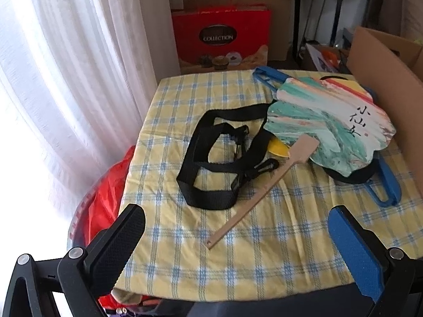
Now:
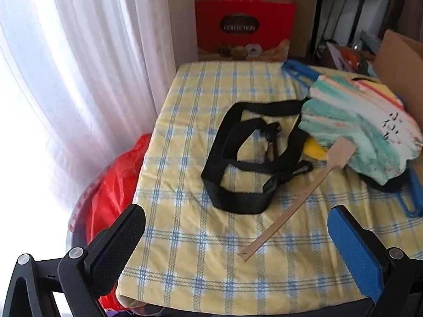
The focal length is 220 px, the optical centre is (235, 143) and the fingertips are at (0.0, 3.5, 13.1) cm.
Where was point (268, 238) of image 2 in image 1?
[230, 229]
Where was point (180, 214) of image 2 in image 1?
[160, 213]
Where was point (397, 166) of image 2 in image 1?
[363, 158]
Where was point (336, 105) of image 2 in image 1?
[302, 105]
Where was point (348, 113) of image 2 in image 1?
[314, 111]
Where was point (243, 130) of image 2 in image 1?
[210, 135]
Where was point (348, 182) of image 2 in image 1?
[315, 176]
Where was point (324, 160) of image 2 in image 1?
[287, 157]
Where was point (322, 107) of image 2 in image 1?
[287, 108]
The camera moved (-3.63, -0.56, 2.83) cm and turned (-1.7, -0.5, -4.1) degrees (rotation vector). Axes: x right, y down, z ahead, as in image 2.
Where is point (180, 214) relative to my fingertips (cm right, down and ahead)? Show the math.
Same point in image 1: (160, 213)
Lens distortion: too large to triangulate
Depth by eye: about 22.0 cm
Right of the camera: about -5.8 cm
Down from the camera: about 7.6 cm
From the fingertips = (right, down, depth) - fingertips = (-5.8, 7.6, 22.0) - (0.0, 3.5, 13.1) = (-5.8, 4.1, 8.9) cm
If I closed now, would that point be between the fingertips? no
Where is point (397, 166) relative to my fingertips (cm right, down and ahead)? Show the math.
Same point in image 1: (363, 158)
Lens distortion: too large to triangulate
Depth by eye: about 21.2 cm
Right of the camera: about 19.6 cm
Down from the camera: about 2.8 cm
From the fingertips = (right, down, depth) - fingertips = (19.6, 2.8, 21.2) - (0.0, 3.5, 13.1) = (19.6, -0.7, 8.1) cm
If I closed now, would that point be between the fingertips? no
